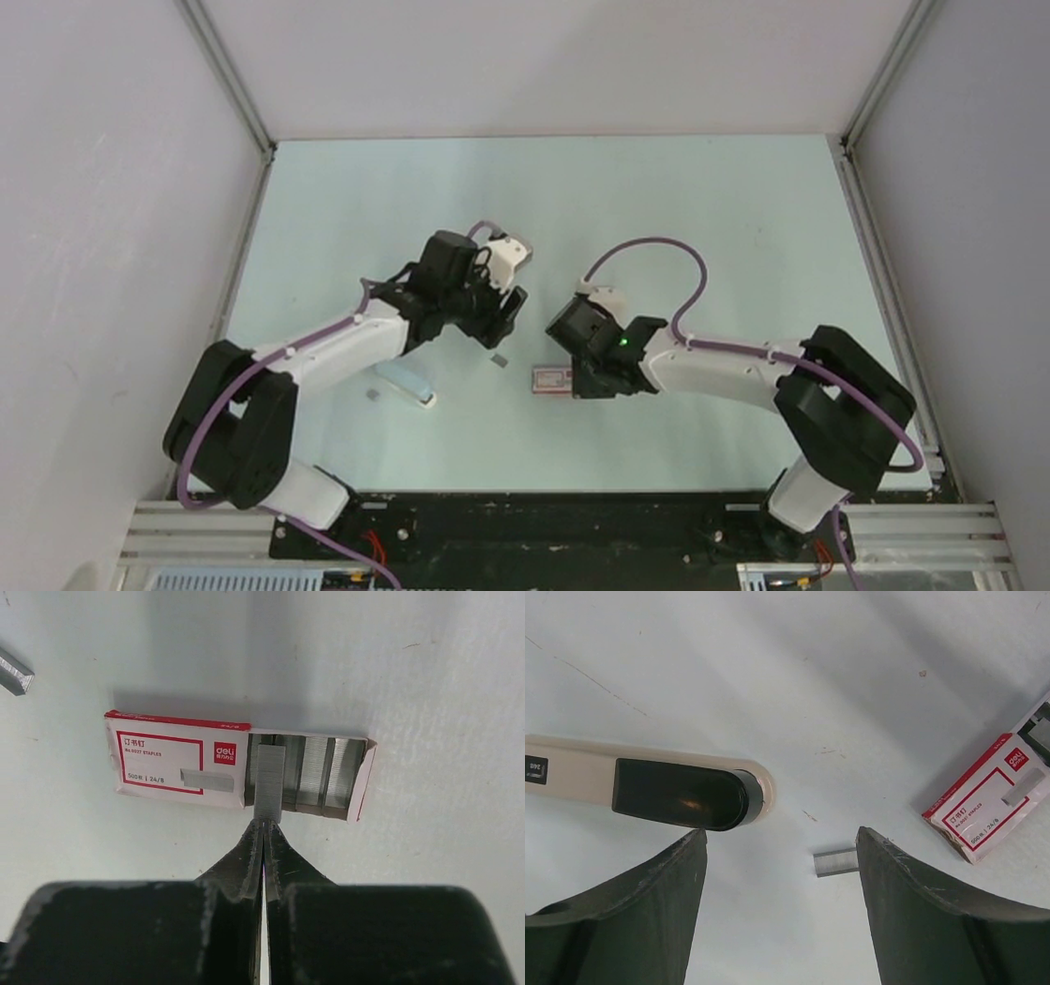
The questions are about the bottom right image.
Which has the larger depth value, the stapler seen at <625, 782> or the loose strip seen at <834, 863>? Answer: the loose strip
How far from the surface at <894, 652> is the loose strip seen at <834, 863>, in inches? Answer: approx. 5 inches
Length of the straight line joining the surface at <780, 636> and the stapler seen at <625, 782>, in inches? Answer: approx. 5 inches
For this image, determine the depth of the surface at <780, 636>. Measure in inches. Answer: approx. 8 inches
